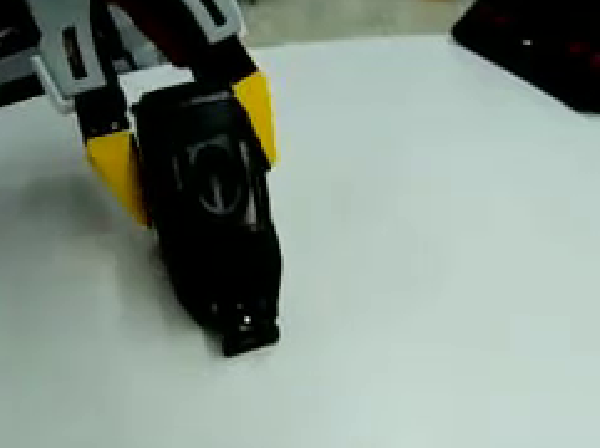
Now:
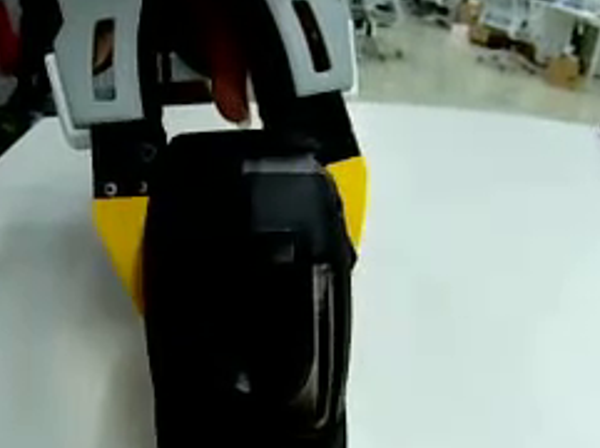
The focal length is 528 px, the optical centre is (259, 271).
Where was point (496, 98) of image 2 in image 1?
[371, 19]
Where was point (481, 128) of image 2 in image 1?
[345, 51]
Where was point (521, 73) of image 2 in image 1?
out of view
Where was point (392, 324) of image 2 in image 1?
[293, 195]
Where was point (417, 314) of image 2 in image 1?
[309, 187]
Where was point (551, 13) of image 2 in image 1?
out of view
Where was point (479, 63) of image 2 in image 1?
out of view
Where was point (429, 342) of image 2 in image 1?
[321, 201]
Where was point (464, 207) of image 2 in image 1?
[335, 113]
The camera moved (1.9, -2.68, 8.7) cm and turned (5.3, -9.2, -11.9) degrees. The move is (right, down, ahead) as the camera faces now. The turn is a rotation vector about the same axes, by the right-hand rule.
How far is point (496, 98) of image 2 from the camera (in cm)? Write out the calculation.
In image 1: (371, 19)
Lens distortion: too large to triangulate
Estimated depth ~ 277.3 cm
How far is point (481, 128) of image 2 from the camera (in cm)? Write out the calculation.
In image 1: (345, 51)
Lens distortion: too large to triangulate
Estimated depth ~ 40.6 cm
